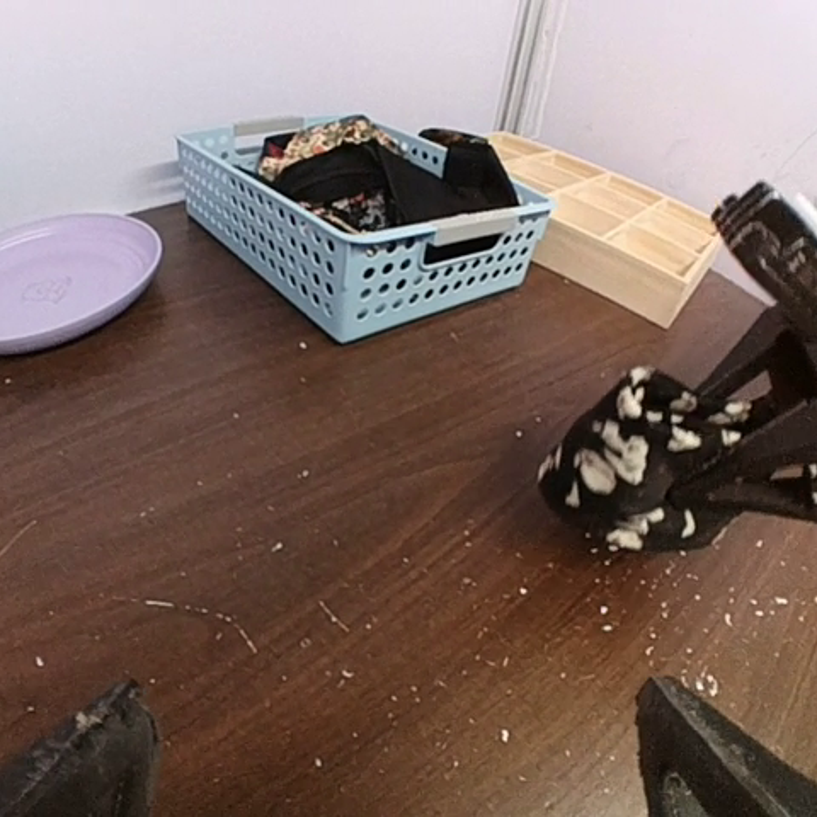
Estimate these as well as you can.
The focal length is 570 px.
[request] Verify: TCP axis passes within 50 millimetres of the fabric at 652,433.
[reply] no
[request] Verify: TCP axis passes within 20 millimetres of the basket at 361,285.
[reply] no
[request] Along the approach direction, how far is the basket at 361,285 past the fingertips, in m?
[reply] 0.288 metres
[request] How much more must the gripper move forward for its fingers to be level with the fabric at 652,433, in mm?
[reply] 120 millimetres
